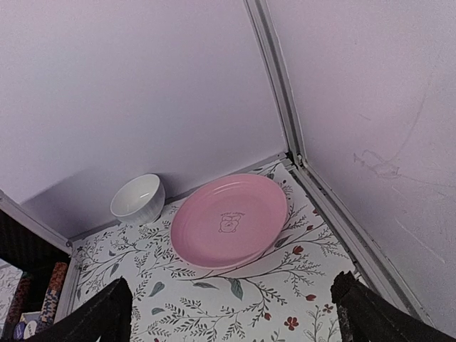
Q: I'm aiming for the white bowl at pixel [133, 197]: left or right from here?
A: That's left.
Q: By how much should the gripper move forward to bring its tips level with the white bowl?
A: Around 0.358 m to go.
